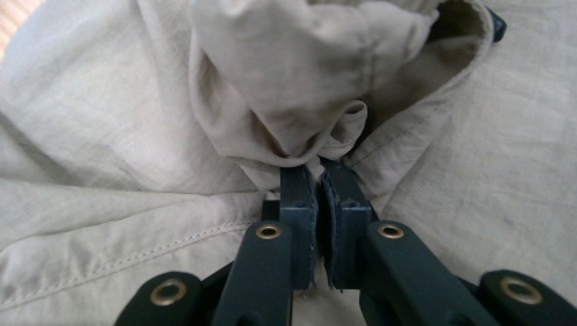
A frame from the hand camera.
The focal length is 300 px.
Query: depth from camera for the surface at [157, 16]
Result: I'd say 12.7 centimeters.
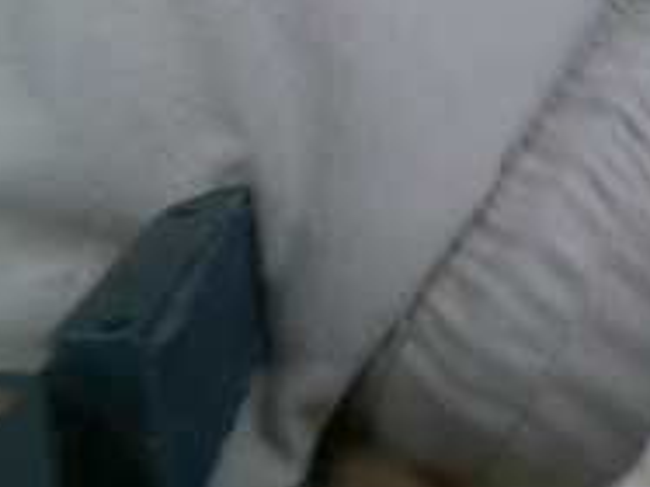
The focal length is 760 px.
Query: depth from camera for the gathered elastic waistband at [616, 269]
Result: I'd say 10.4 centimeters.
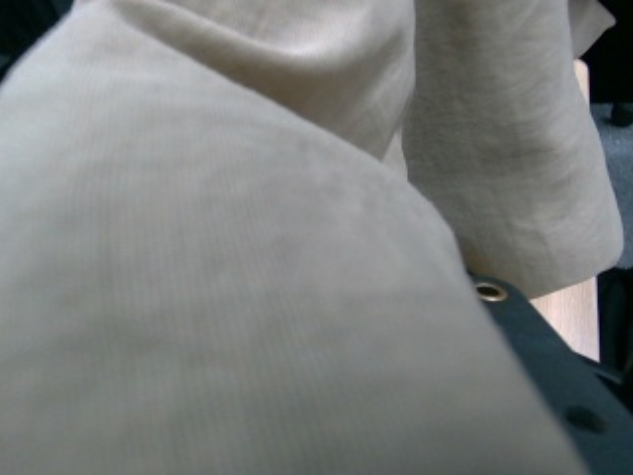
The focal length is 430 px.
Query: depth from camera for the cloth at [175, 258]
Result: I'd say 5.5 centimeters.
